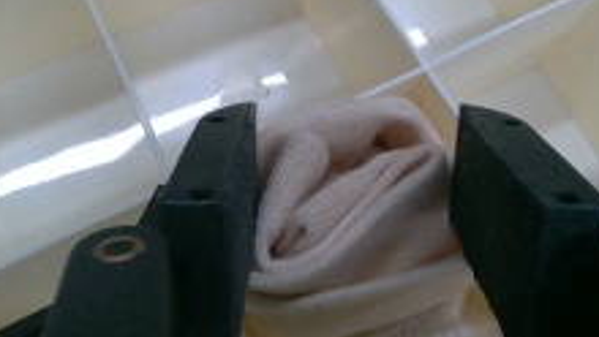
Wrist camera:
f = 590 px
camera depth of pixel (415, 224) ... 95 mm
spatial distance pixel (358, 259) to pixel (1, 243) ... 104 mm
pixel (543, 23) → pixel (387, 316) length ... 82 mm
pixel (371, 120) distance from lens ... 100 mm
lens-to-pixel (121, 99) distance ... 163 mm
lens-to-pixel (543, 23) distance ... 136 mm
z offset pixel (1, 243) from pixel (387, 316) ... 55 mm
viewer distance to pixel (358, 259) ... 91 mm
